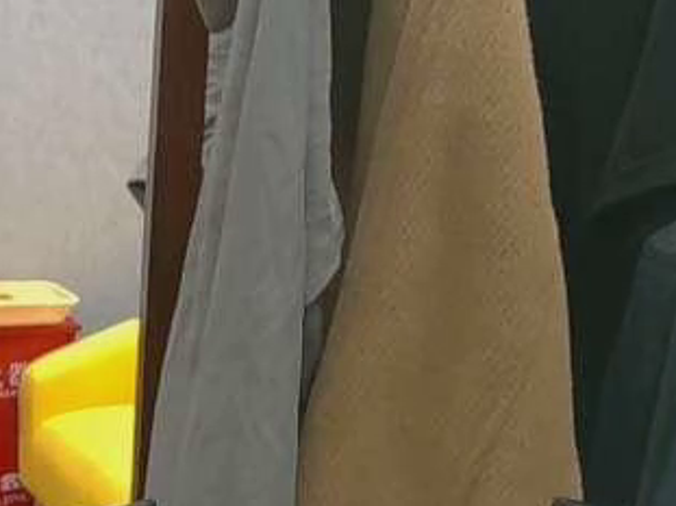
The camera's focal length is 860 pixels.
Check whether the distance from the camera to the spot at pixel [16, 170] is below 4 metres. Yes or no?
yes
Is the separation between the spot at pixel [122, 387] and the camera under 3.6 metres? Yes or no?
yes
Tell me how far into the scene the spot at pixel [637, 133] sits, measured from the camera. (Unit: m)
0.56
Tell me if the spot at pixel [116, 211] is farther away than the spot at pixel [564, 57]. Yes or no?
yes
